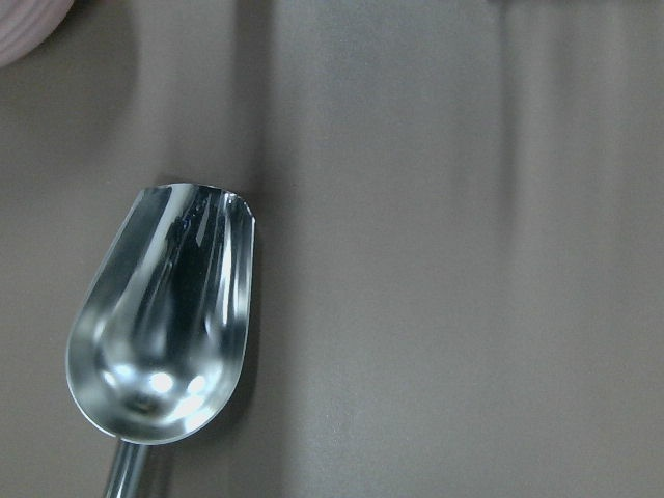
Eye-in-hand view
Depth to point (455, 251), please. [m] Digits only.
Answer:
0.295
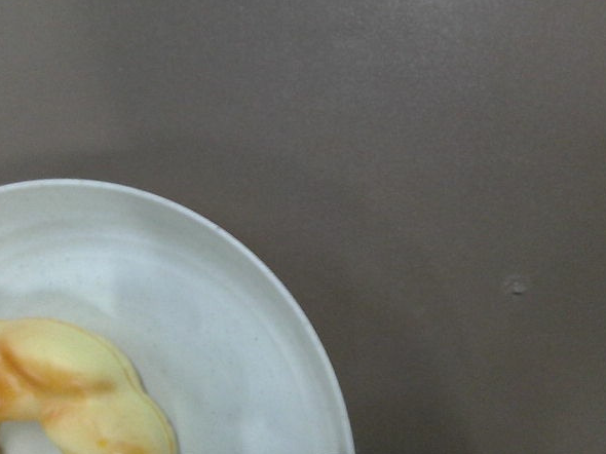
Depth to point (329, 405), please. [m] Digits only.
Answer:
0.149
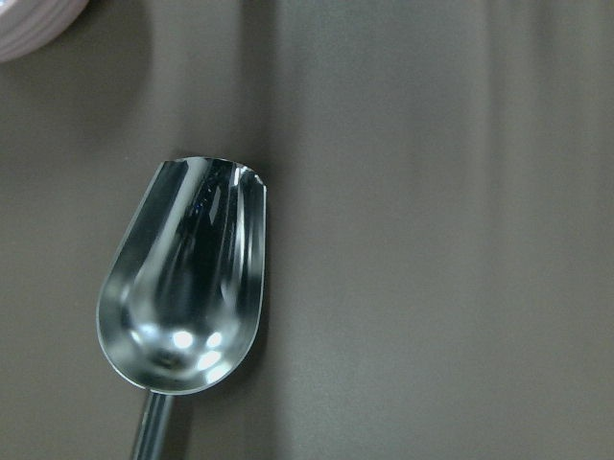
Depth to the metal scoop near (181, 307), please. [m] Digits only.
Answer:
0.266
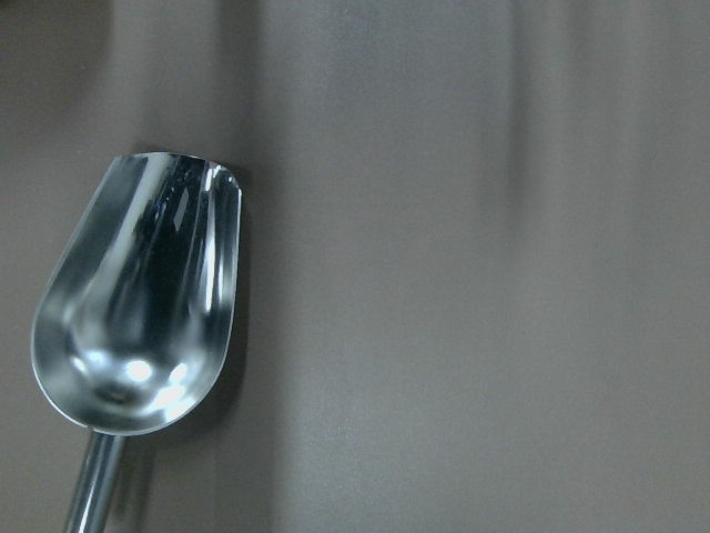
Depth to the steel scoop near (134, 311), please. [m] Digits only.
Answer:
0.257
